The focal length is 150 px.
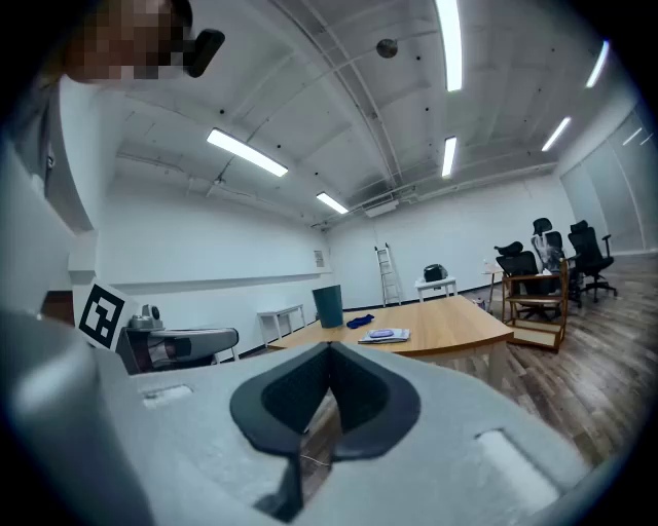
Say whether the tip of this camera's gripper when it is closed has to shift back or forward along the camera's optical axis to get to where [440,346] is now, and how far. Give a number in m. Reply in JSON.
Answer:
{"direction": "forward", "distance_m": 0.325}

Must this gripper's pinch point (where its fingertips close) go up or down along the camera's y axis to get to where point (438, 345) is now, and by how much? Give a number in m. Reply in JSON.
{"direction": "down", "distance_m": 0.235}

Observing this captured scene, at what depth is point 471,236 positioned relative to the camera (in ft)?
10.474

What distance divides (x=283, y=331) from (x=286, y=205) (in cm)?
293.6

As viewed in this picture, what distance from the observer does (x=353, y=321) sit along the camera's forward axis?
961 millimetres

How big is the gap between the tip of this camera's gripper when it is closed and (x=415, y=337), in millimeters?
634

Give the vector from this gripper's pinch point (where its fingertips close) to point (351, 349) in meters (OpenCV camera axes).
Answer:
(0.019, 0.004, -0.013)

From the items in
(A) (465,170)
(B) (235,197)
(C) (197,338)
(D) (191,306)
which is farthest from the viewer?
(A) (465,170)

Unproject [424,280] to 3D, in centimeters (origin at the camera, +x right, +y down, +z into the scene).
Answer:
(148.1, 28.0, 229.2)

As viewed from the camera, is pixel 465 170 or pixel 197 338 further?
pixel 465 170

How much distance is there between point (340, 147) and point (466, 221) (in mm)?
3627

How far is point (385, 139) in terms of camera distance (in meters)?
2.417

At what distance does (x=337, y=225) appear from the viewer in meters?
5.293

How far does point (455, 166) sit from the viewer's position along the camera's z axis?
9.802 ft

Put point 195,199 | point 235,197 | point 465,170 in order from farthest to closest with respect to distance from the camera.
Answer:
point 465,170, point 235,197, point 195,199

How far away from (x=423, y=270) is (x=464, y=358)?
13.197 ft

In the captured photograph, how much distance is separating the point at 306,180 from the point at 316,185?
30.1 centimetres

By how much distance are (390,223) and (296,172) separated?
9.860ft

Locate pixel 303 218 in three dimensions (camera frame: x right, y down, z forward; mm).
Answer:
(-809, -1270, 4171)

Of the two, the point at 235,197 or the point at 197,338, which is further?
the point at 235,197

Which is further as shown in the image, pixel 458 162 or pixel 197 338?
pixel 458 162

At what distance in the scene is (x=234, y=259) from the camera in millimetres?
2578

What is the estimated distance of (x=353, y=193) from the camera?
4076 mm

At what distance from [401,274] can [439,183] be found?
2762mm

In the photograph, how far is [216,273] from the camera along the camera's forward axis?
2.230 meters

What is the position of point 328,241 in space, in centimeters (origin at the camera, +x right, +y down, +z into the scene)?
(-15.5, -78.1, 547.2)

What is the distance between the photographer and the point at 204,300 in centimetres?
197.2
